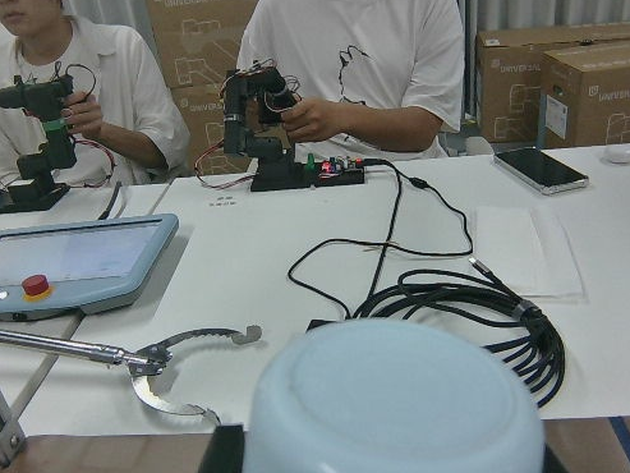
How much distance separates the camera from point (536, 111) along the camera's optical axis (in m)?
2.806

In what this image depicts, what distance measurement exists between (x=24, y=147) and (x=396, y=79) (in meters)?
0.877

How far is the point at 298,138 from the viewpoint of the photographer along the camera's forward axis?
45.79 inches

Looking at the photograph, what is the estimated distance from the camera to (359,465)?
3.99 inches

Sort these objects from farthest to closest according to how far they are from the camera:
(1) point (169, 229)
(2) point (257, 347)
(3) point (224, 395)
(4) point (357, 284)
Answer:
1. (1) point (169, 229)
2. (4) point (357, 284)
3. (2) point (257, 347)
4. (3) point (224, 395)

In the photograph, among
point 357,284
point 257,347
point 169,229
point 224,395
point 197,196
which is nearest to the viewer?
point 224,395

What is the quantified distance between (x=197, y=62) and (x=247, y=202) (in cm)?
188.9

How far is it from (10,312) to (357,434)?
0.727m

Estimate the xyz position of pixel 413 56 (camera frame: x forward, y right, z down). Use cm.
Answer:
(134.2, 22.3, -40.6)

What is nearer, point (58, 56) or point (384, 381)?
point (384, 381)

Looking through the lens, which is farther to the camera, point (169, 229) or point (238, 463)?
point (169, 229)

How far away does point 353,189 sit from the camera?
0.989 metres

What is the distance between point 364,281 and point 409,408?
642 mm

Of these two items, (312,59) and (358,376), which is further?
(312,59)

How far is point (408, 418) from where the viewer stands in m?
0.112

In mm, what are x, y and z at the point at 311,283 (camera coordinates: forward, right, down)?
(765, -5, 60)

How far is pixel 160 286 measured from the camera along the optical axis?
795mm

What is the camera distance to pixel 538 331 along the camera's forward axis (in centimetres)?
60.6

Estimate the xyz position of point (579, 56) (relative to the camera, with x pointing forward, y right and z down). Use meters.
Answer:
(2.430, 1.092, -0.742)

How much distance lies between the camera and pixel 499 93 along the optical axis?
2813mm

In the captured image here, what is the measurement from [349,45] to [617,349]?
948 mm

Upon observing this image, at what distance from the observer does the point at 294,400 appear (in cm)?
11.5

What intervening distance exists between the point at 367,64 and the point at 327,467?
1313 mm
